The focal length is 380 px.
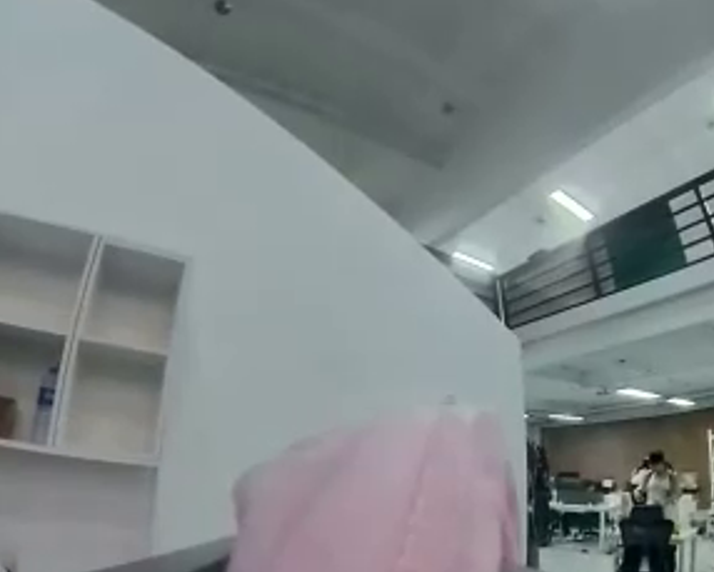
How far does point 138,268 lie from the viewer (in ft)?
3.80

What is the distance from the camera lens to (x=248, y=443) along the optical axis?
1228 millimetres

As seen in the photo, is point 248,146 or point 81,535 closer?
point 81,535

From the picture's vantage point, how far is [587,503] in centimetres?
526.3

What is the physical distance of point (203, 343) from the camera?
4.210ft

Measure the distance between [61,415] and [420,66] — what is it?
539.8 cm

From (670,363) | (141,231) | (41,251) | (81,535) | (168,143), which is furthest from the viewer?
(670,363)

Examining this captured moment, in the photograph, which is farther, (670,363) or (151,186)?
(670,363)

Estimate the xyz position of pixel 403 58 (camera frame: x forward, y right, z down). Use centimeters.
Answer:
(471.8, 62.0, -298.9)

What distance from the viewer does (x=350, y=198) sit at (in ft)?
6.37

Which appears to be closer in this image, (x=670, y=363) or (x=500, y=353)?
(x=500, y=353)

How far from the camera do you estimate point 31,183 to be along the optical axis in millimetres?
1176

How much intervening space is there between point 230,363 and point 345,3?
462.6 cm

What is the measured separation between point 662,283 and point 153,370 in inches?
152.57

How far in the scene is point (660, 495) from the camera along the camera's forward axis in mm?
3130

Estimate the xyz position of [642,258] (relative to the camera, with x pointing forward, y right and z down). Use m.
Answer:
(3.291, 2.796, -0.353)

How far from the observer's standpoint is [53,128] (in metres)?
1.31

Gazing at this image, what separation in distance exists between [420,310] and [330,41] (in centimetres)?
424.4

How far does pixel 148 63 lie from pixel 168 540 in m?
2.17

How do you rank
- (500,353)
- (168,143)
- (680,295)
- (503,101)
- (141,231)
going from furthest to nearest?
(503,101)
(680,295)
(500,353)
(168,143)
(141,231)

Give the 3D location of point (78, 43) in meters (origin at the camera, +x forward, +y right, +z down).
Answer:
(1.552, -1.394, -1.320)

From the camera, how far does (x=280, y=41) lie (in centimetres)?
447.2

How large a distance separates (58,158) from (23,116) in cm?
32.2
